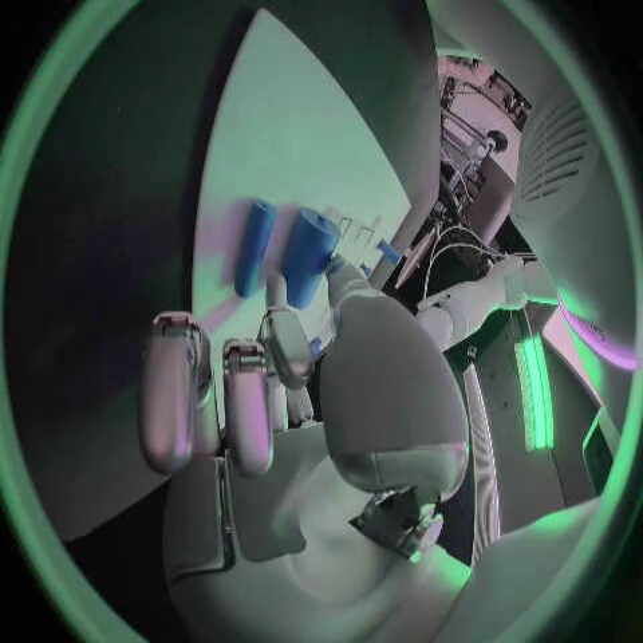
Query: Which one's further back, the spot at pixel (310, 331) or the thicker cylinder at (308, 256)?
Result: The spot at pixel (310, 331) is the more distant one.
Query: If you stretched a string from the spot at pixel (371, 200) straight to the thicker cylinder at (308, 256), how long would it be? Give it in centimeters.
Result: It's about 12.7 cm.
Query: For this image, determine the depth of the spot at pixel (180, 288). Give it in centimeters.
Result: Close to 8.9 cm.
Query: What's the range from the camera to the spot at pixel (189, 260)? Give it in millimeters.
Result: I'd estimate 84 mm.
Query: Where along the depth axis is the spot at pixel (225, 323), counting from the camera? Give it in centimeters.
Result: Somewhere near 13.5 cm.
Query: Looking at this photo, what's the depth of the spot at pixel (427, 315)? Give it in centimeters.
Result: Approximately 37.8 cm.
